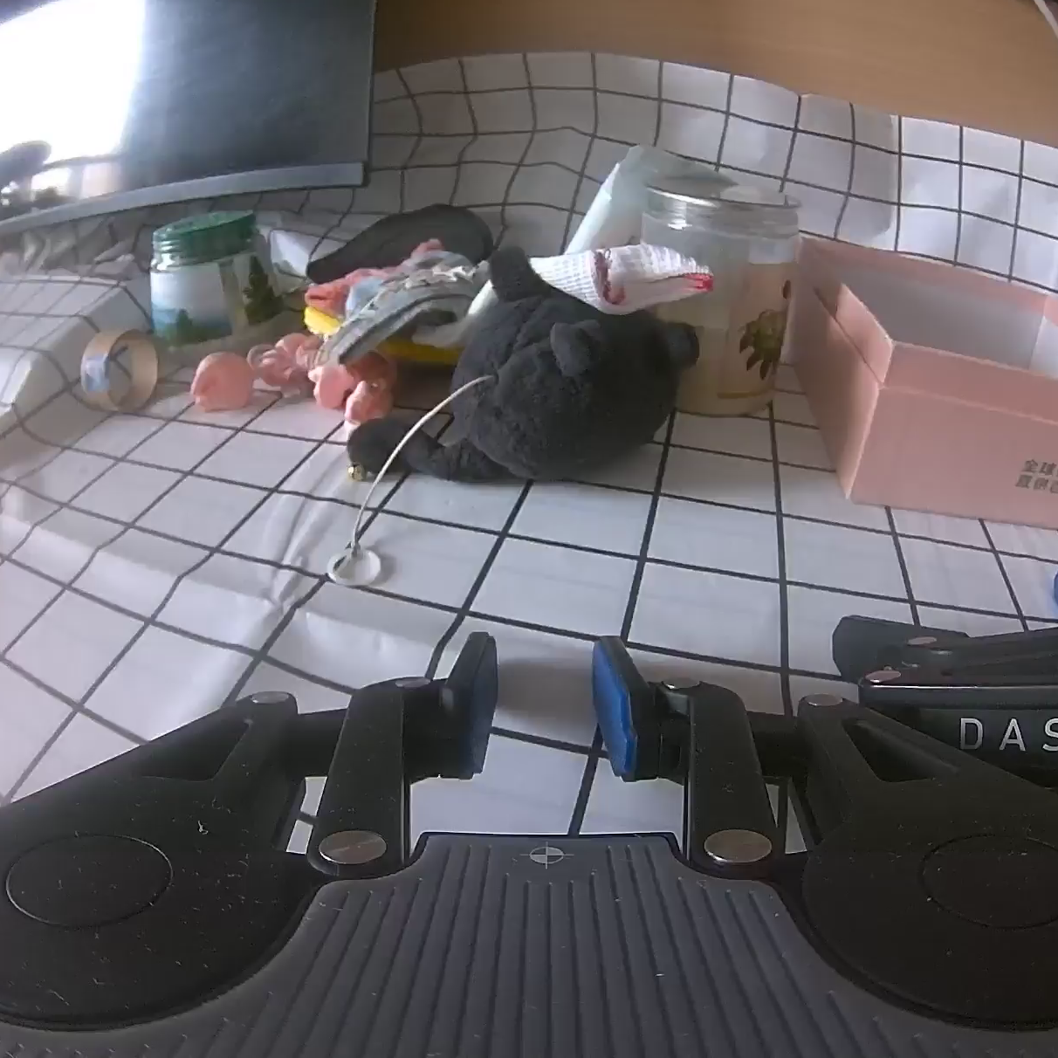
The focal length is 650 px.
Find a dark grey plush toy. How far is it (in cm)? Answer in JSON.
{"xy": [560, 395], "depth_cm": 20.5}
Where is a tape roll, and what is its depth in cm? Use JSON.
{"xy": [119, 368], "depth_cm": 27.9}
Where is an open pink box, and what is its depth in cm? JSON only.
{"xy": [1021, 456], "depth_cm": 20.9}
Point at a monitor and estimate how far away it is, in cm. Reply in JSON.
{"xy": [149, 54], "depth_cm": 34.0}
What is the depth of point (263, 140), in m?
0.35
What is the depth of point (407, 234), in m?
0.39
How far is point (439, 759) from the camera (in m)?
0.09
